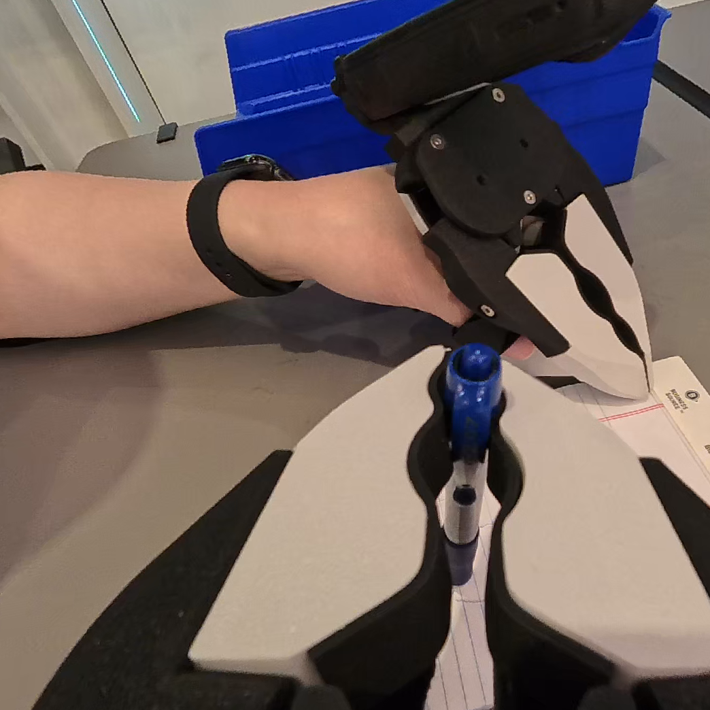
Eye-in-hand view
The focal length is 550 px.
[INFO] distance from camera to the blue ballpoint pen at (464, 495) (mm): 130
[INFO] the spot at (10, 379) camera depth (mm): 397
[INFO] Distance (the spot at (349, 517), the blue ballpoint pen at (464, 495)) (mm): 58
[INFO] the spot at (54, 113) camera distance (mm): 2624
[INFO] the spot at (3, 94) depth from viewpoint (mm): 2398
